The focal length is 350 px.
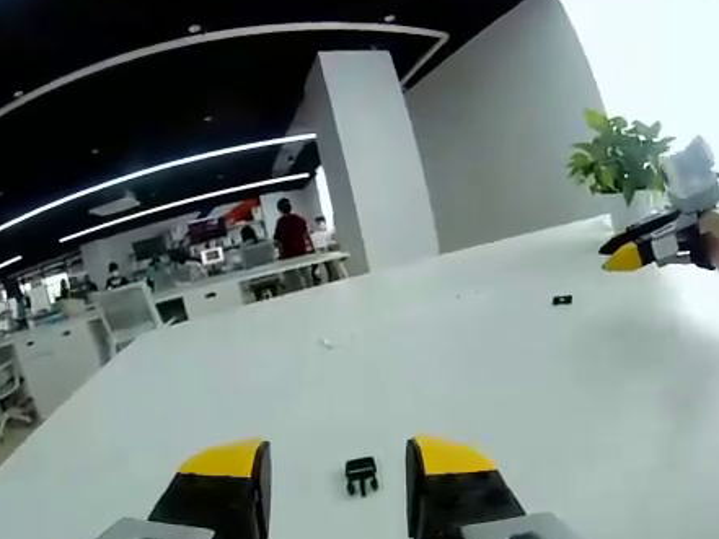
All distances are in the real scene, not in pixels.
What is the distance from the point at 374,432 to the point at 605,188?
0.991 m

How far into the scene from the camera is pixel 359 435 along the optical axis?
0.233m

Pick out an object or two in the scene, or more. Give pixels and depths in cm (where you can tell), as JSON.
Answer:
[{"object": "potted plant", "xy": [620, 158]}, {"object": "tabletop", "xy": [573, 411], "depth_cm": 20.0}]

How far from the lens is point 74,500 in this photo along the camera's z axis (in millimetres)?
145

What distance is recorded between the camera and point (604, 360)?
0.821 feet

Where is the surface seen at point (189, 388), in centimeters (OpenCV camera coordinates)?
(-19.5, 13.8, 35.1)

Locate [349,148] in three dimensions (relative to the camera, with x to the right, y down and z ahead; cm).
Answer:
(-7.2, -106.0, 291.7)

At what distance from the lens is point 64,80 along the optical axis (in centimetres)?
183.6

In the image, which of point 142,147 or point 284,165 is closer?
point 142,147

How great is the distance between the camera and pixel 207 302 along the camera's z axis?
2224mm

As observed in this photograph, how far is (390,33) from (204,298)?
2955mm

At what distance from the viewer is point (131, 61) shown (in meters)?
2.121

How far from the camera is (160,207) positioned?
458.5 centimetres

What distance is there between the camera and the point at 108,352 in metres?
2.019

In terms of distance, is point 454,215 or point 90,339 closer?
point 90,339

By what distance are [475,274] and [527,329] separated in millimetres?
338

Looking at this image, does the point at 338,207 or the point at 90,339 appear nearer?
the point at 90,339

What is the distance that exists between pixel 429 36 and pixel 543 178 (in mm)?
1819
